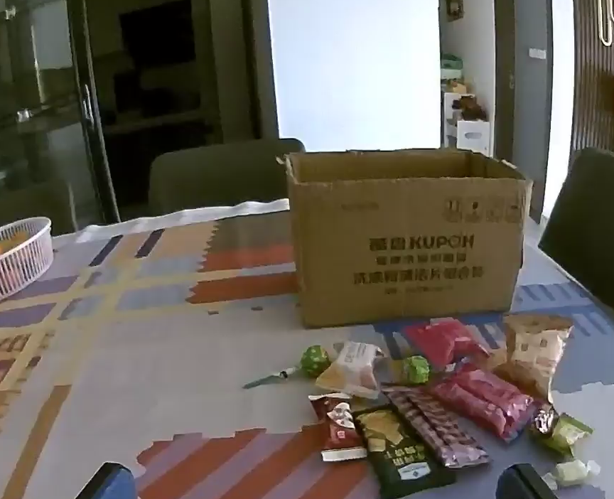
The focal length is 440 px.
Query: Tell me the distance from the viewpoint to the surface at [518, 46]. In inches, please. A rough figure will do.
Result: 122 inches
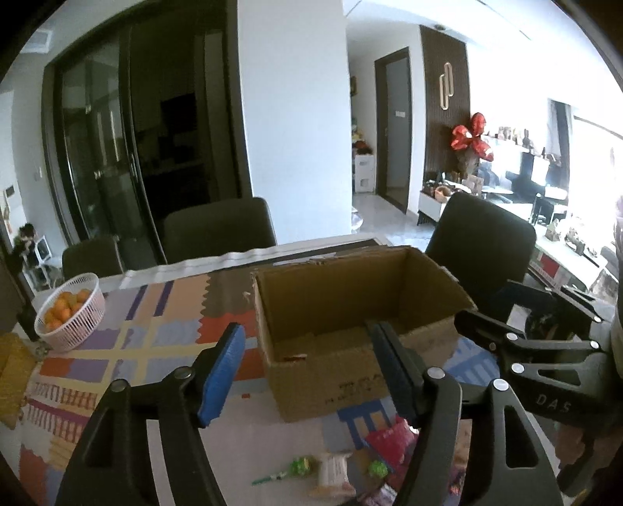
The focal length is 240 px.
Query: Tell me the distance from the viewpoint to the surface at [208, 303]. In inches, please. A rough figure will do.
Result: 19 inches
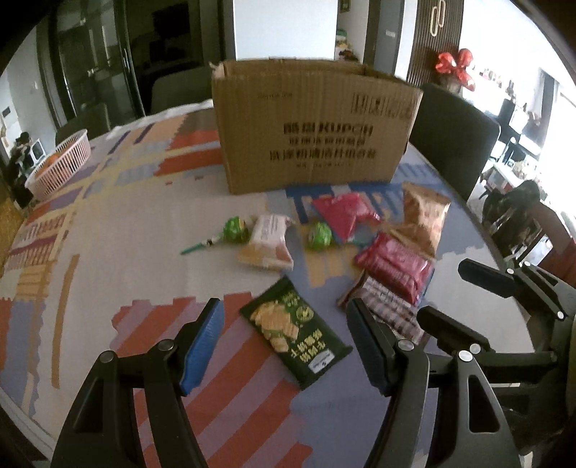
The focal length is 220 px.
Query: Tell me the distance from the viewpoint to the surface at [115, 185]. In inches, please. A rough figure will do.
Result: 12 inches
